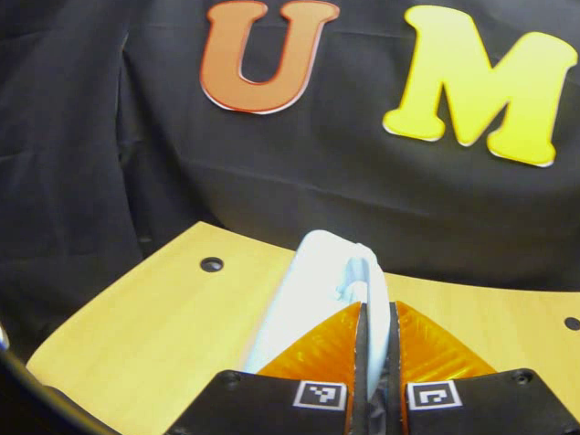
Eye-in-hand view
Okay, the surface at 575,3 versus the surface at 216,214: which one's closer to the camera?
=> surface at 575,3
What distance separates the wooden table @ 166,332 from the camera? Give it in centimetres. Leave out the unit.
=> 43.5
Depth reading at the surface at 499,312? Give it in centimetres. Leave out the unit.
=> 45.9
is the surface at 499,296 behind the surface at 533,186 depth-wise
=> yes
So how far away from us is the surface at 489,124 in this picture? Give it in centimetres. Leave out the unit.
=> 38.5
